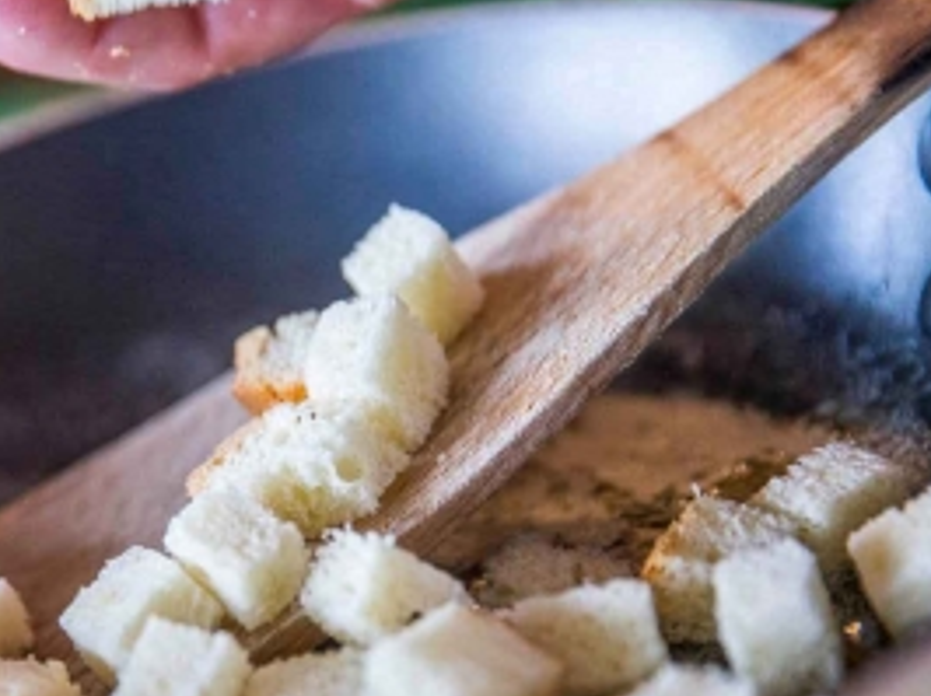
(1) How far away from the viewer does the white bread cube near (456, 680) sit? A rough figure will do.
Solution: 28 centimeters
